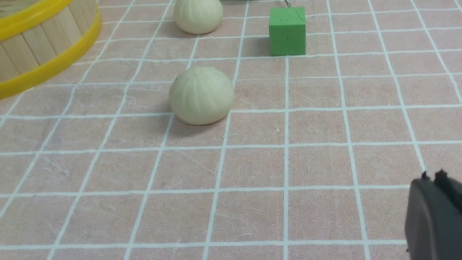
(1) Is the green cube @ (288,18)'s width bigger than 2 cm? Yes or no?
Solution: yes
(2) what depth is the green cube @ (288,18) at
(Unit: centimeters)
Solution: 38.3 cm
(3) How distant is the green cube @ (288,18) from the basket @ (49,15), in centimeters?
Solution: 22.9 cm
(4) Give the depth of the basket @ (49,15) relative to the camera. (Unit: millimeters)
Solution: 372 mm
